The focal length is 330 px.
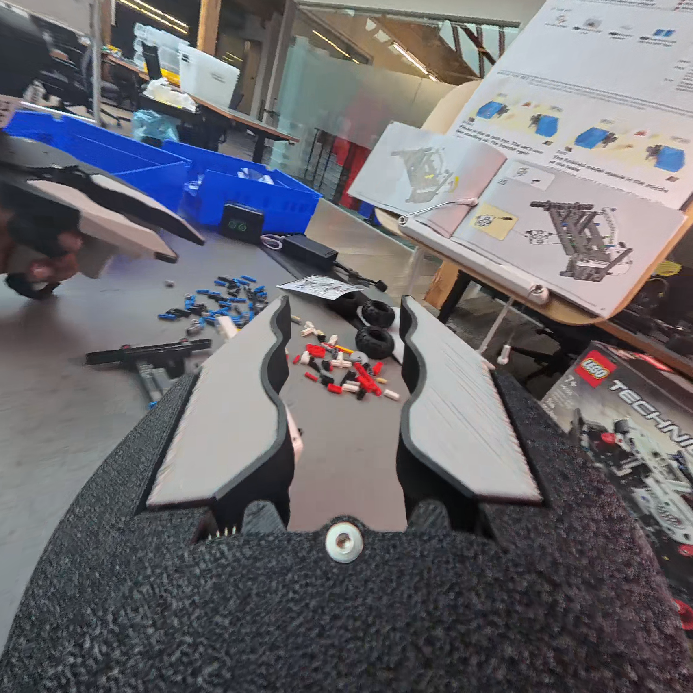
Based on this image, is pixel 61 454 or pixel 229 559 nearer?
pixel 229 559

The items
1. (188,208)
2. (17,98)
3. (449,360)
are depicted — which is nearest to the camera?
(449,360)

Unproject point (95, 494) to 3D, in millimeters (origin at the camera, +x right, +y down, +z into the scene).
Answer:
(-48, 28, 64)

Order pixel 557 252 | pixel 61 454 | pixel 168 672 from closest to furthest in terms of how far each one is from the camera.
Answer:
1. pixel 168 672
2. pixel 61 454
3. pixel 557 252

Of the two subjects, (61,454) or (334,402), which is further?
(334,402)

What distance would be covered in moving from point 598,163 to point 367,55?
5.66 meters

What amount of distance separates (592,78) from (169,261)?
0.52 m

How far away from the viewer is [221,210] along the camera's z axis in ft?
2.07

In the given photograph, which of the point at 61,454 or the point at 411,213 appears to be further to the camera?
the point at 411,213

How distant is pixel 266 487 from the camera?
0.07m

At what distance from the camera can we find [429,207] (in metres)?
0.42

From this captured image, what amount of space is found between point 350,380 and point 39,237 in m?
0.29

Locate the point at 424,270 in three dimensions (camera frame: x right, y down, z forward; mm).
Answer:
(893, -874, 3673)

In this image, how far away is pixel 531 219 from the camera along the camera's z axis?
378 mm

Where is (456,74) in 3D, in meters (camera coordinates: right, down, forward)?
(1.361, -3.363, 3.872)

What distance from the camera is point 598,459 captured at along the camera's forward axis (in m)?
0.32

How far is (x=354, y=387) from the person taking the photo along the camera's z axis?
0.37 meters

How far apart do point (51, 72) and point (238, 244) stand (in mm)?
3860

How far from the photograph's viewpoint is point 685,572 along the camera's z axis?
256 millimetres

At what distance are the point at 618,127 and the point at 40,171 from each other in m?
0.56

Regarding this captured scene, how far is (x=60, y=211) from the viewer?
224mm

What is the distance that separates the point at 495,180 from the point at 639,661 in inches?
18.34

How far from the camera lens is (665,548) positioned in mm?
268
